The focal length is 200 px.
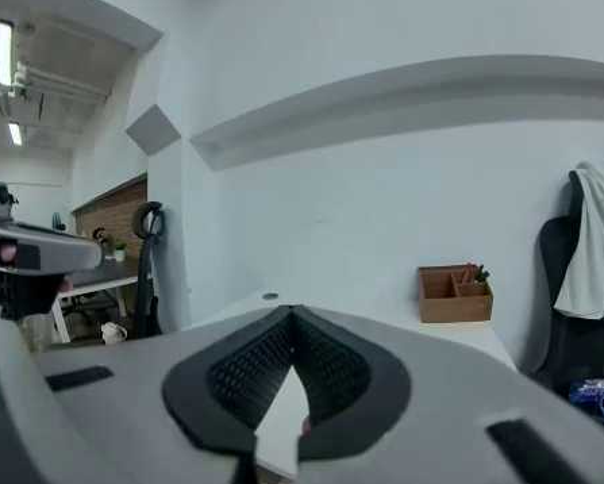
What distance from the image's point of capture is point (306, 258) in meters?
0.85

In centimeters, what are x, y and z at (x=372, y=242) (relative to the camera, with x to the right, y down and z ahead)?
(25.4, 0.6, 72.6)

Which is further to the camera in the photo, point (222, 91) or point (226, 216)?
point (226, 216)

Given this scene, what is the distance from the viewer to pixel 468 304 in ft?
1.60

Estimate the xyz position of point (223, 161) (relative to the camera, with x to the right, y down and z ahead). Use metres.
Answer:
(-0.416, -0.418, 0.973)

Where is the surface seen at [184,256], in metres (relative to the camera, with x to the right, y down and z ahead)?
(-0.556, 0.081, 0.893)

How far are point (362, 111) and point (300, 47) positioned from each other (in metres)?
0.34

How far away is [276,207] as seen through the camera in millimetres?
872

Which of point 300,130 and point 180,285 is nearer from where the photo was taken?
point 300,130

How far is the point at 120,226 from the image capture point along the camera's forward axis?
5.852 ft

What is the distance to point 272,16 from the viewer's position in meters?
0.56

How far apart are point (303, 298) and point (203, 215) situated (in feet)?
2.10

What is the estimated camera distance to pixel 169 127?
78.4 centimetres

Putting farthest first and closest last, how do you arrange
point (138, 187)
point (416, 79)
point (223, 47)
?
point (138, 187) → point (223, 47) → point (416, 79)

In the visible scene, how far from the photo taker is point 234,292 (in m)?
1.06

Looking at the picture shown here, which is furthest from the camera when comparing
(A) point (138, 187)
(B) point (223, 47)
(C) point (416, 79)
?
(A) point (138, 187)

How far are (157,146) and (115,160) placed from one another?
1.10m

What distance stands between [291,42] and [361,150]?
0.51m

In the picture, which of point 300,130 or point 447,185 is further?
point 300,130

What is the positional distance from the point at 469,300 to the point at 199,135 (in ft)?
4.04

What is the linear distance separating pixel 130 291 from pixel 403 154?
268.2 centimetres

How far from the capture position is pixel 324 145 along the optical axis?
0.74 meters

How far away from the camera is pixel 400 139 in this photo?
0.62 meters
